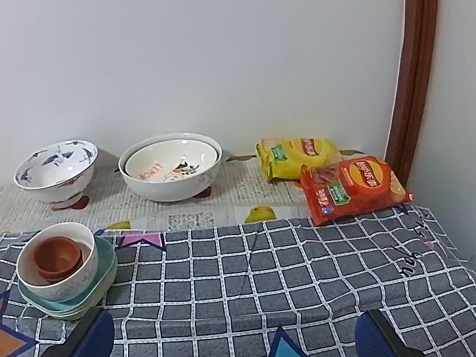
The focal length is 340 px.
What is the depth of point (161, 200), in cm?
60.1
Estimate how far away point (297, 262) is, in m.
0.499
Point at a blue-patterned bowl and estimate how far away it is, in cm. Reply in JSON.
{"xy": [56, 171], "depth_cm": 66.9}
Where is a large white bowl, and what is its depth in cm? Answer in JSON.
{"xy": [170, 167], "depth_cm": 69.9}
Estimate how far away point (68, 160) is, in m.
0.677
